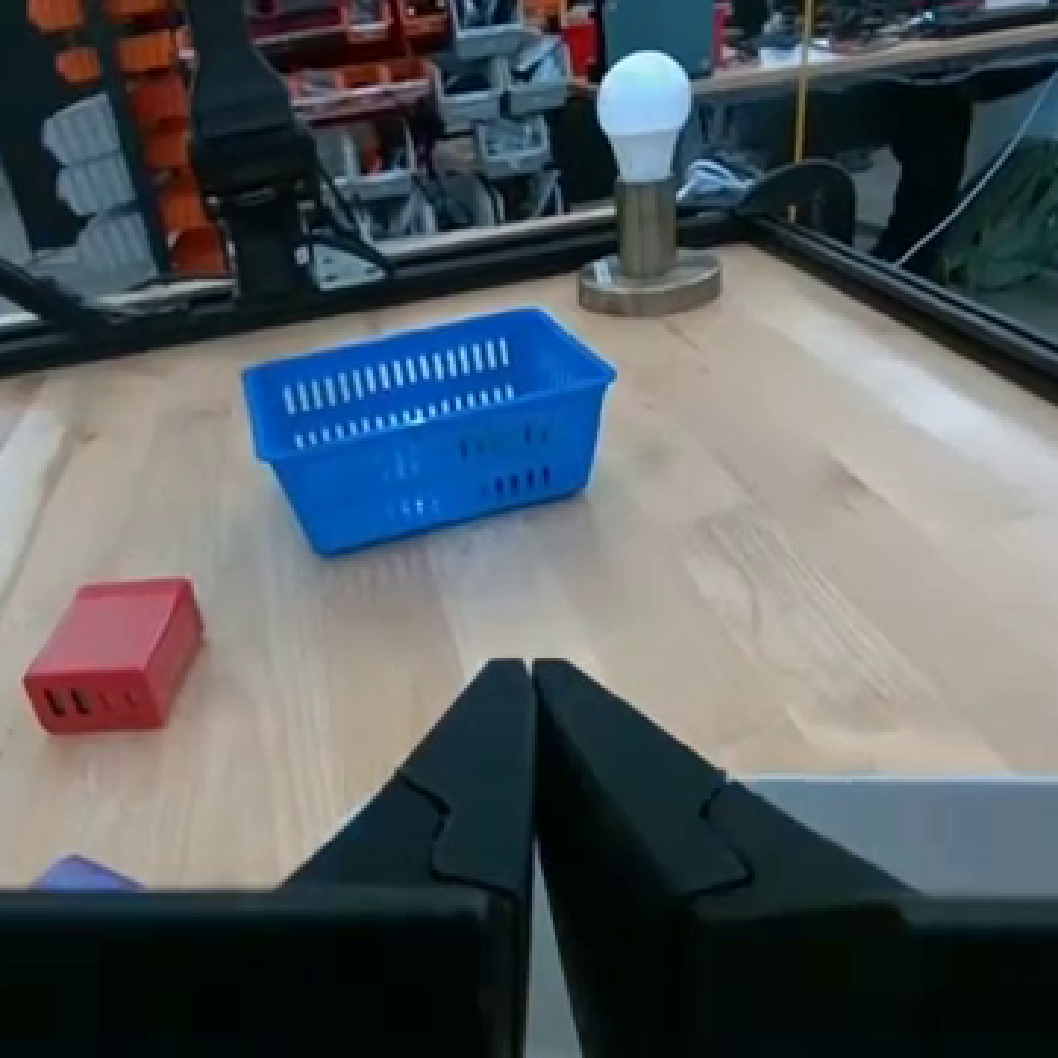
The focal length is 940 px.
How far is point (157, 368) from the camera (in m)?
0.665
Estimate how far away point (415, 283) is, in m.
0.724
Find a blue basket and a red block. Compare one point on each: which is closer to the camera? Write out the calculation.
Blue basket: at (424, 427), depth ~ 39.7 cm
Red block: at (107, 674), depth ~ 32.7 cm
Comparison: 32.7 < 39.7
Answer: red block
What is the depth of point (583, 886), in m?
0.077
